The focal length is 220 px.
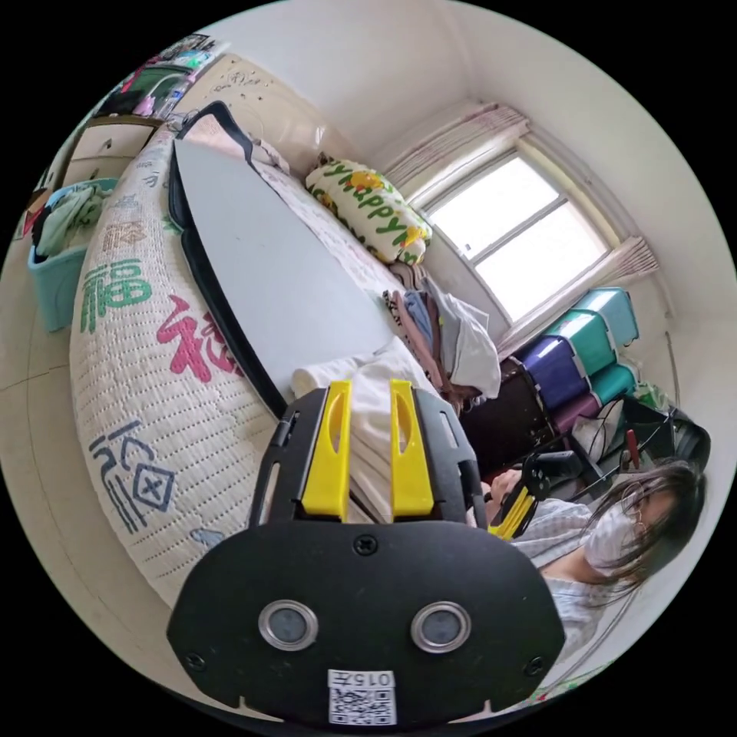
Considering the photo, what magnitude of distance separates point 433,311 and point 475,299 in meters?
1.304

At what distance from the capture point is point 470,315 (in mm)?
822

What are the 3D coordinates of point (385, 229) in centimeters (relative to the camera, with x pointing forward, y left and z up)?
(131.3, -8.8, 104.6)

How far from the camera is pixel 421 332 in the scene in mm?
755

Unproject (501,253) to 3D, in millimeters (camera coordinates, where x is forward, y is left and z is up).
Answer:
(1702, -1285, 1224)

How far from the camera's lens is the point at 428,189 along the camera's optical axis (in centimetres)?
161.0

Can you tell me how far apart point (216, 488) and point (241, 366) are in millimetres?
126

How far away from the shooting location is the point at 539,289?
1.624m

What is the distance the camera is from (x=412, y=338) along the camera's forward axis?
75.3 cm

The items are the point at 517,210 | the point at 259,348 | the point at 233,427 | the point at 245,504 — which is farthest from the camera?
the point at 517,210

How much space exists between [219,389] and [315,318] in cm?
21.7

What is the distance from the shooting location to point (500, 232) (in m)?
1.650

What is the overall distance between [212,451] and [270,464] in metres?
0.118

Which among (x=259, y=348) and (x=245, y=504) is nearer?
(x=245, y=504)

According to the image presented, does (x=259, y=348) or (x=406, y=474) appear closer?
(x=406, y=474)

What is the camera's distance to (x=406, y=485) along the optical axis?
67 millimetres

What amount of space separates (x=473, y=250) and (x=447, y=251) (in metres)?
0.344

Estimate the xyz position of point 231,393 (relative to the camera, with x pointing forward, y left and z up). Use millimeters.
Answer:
(184, 138, -16)

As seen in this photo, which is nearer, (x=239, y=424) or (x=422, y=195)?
(x=239, y=424)

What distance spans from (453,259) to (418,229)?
1.861 feet

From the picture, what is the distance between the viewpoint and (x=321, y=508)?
60mm

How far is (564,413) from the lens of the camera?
1127 millimetres

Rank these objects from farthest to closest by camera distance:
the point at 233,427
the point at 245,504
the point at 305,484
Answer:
the point at 233,427 → the point at 245,504 → the point at 305,484
